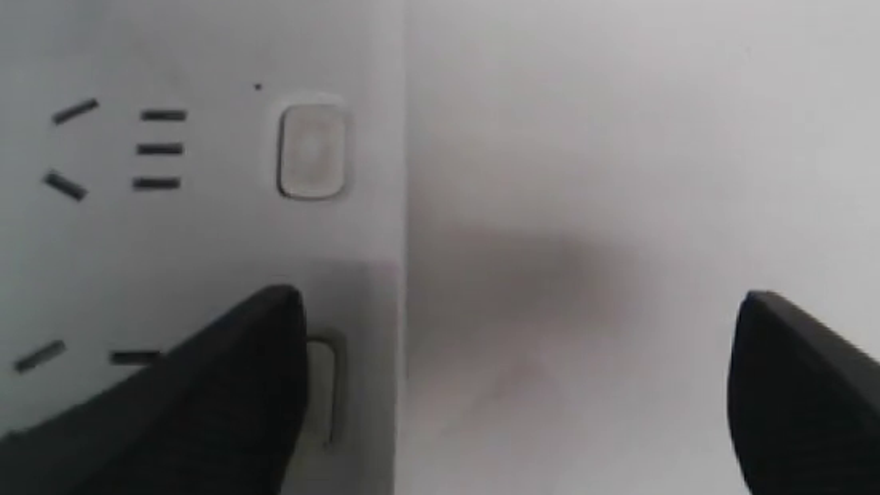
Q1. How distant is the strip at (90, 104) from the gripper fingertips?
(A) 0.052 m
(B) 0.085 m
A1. (B)

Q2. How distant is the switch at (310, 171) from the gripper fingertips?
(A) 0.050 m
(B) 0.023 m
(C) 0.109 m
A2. (A)

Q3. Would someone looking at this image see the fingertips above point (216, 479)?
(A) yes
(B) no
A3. (A)

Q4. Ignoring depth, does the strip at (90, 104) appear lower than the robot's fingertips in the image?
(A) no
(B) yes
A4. (A)

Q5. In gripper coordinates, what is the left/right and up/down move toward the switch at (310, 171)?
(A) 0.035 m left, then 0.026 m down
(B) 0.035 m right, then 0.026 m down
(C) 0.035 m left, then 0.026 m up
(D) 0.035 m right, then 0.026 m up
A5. (C)

